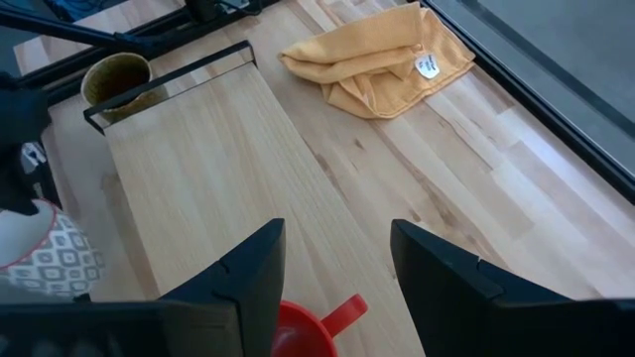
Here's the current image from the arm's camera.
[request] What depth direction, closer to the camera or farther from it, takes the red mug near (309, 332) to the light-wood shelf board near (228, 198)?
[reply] Farther
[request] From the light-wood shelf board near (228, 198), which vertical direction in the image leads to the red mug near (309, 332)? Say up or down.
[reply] Down
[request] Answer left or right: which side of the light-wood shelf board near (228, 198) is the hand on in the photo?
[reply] Right
